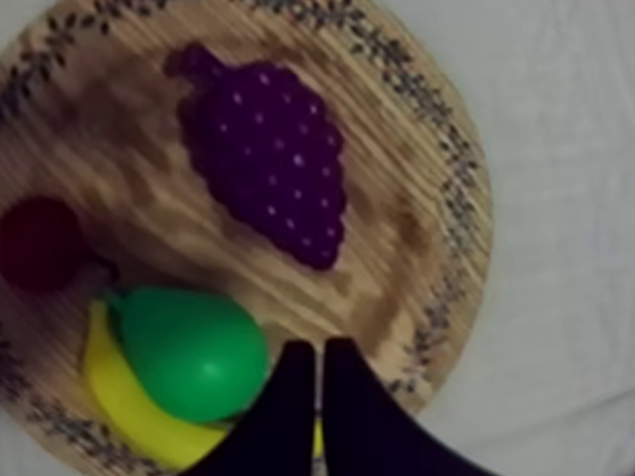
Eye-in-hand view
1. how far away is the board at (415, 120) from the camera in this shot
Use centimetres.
36 centimetres
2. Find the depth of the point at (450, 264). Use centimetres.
37 centimetres
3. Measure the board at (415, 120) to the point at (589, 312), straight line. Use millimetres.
191 millimetres
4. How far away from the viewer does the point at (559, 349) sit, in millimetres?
406 millimetres
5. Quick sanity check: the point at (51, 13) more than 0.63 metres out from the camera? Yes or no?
No
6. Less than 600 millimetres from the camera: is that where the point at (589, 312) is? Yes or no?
Yes
